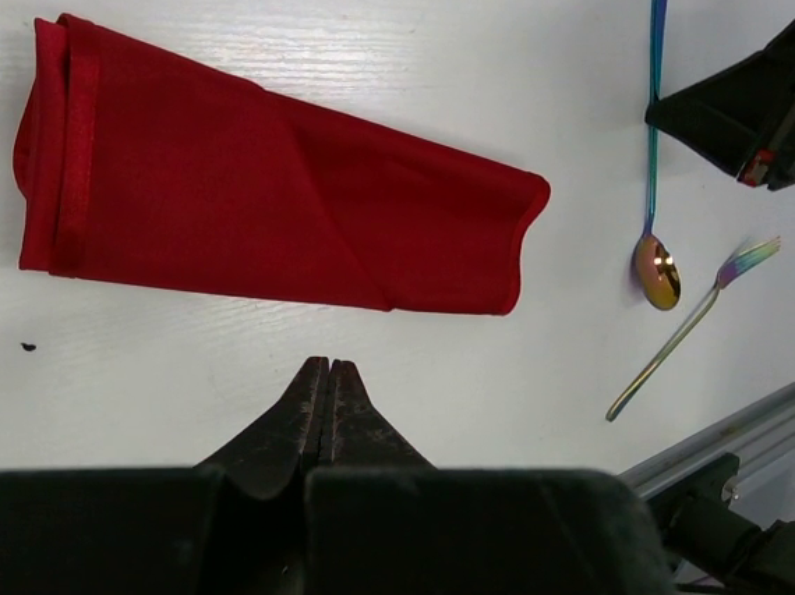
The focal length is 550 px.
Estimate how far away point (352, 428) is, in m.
0.094
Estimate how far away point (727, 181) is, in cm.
42.1
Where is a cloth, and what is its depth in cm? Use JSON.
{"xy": [168, 174], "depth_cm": 19.4}
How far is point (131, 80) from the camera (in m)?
0.179
